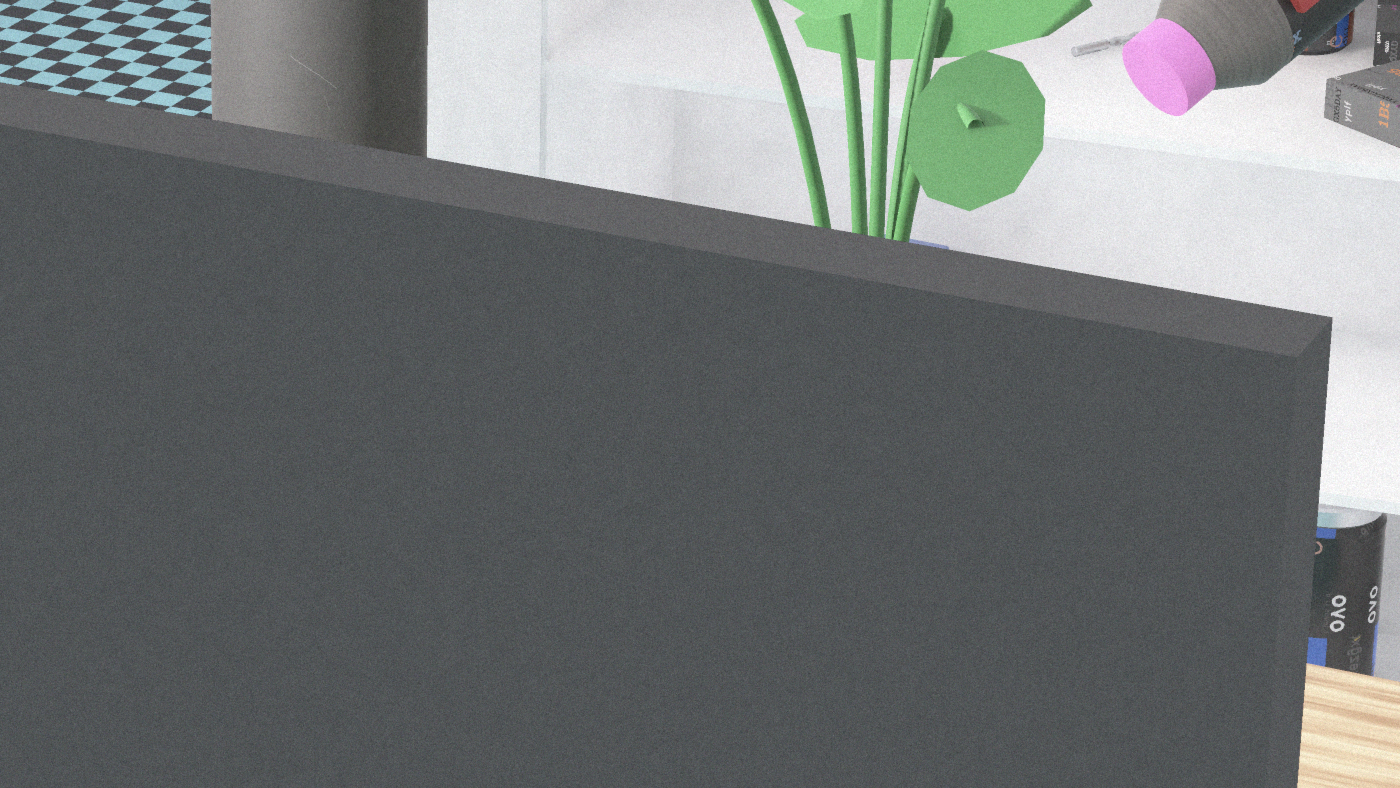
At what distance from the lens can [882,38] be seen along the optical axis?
4.312 ft

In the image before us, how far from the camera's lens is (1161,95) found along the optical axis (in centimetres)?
174.8

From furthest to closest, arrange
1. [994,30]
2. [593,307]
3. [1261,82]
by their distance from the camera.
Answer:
[1261,82] → [994,30] → [593,307]

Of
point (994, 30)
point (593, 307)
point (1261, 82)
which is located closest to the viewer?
point (593, 307)

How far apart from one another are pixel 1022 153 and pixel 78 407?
27.9 centimetres

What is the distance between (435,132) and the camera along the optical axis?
10.962 feet

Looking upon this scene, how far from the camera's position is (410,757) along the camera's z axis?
0.990 m

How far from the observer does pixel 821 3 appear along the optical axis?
125.5 cm

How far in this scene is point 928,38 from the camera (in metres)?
1.316

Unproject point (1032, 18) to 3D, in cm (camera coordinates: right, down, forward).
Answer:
(8.4, -9.4, 133.7)

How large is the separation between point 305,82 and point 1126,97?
2.161 meters

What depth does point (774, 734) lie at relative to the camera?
95.5cm

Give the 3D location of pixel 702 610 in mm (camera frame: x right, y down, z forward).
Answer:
(0, 39, 952)

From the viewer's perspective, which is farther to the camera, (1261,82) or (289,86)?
(1261,82)

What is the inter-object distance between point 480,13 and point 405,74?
2.000 m

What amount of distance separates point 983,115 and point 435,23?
2118 mm

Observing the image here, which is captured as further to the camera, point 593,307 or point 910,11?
point 910,11

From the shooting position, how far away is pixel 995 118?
1.211 m

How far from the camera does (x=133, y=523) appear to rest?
99.6cm

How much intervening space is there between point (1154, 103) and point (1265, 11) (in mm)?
50

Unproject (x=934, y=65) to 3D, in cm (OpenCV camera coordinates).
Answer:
(15.8, -22.1, 357.5)

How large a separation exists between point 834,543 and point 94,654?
15.9 cm

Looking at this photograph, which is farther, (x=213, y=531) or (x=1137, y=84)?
(x=1137, y=84)
